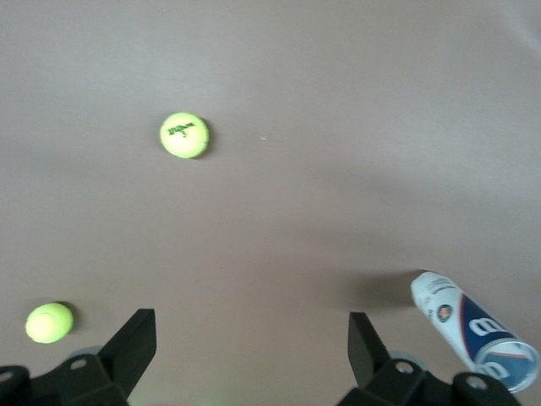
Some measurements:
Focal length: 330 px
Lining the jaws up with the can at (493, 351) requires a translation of 11 inches to the right and 5 inches down.
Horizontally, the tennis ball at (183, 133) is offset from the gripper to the left.
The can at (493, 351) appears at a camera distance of 16 inches.
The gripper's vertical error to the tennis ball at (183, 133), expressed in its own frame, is 6 inches up.
